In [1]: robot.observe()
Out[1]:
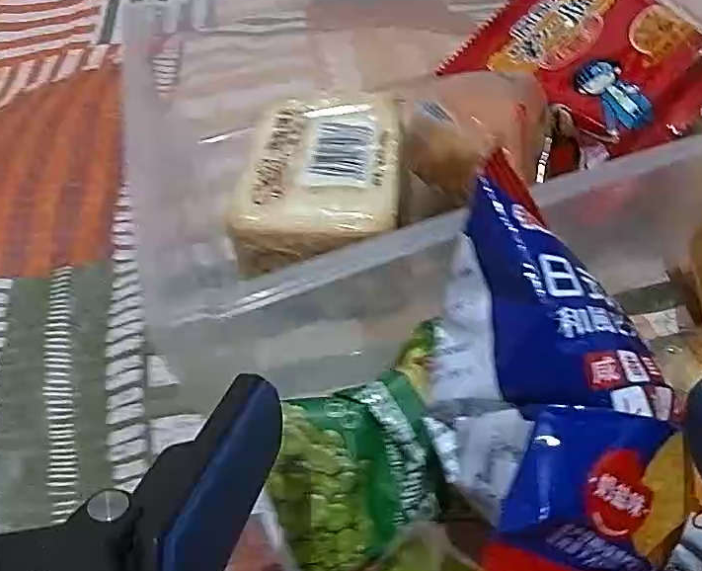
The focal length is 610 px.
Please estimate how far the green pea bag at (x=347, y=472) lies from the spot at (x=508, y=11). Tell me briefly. It's about 21.2 cm.
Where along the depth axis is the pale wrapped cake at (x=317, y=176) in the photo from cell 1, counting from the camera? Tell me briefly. Its depth is about 19.5 cm.
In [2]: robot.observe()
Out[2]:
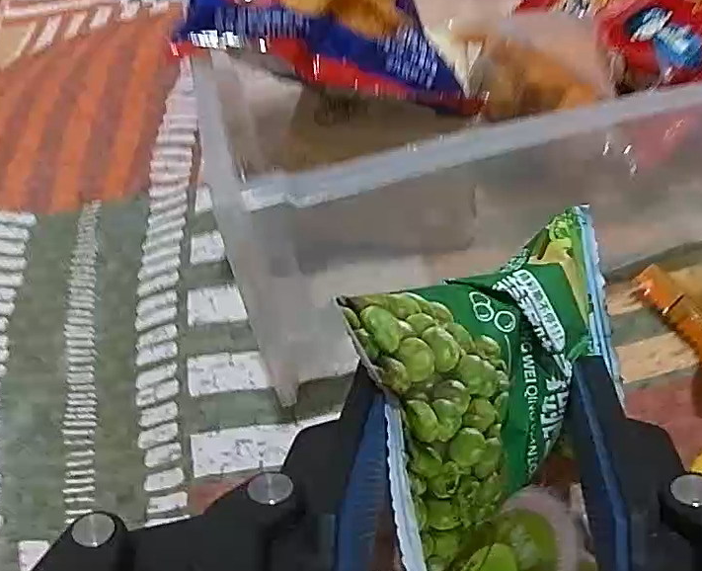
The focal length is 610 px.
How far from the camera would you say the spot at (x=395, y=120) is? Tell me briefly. It's about 17.1 cm away.
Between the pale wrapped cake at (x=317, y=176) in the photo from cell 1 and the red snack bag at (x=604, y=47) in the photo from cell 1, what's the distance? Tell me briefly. Somewhere around 12.2 cm.
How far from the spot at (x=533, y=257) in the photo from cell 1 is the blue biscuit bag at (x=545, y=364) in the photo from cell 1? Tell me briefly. About 2.2 cm, straight-line.
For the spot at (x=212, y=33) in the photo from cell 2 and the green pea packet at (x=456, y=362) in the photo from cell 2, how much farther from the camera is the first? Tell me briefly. My estimate is 3.3 cm.
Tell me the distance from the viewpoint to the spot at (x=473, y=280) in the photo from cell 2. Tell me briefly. Roughly 11.5 cm from the viewpoint.
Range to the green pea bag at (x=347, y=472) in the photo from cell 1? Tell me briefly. Roughly 15.4 cm.
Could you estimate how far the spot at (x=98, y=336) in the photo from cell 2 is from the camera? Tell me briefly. The camera is 19.1 cm from the spot at (x=98, y=336) in the photo from cell 2.
